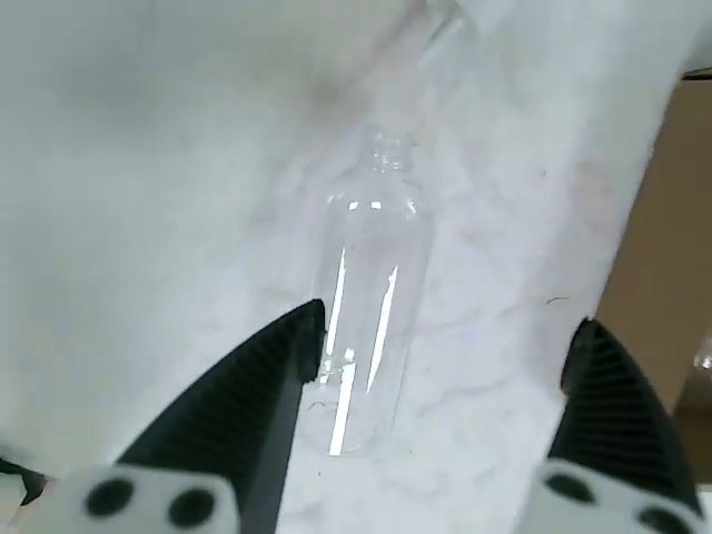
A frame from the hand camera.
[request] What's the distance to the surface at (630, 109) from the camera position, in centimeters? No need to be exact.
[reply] 21 centimeters
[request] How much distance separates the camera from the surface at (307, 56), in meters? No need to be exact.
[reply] 0.18 meters
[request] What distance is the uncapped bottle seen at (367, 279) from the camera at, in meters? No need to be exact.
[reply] 0.21 meters
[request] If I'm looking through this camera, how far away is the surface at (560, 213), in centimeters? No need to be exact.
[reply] 22 centimeters
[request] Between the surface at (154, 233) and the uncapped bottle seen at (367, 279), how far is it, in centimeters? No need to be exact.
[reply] 8 centimeters
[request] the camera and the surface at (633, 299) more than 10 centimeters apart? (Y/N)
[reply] Y
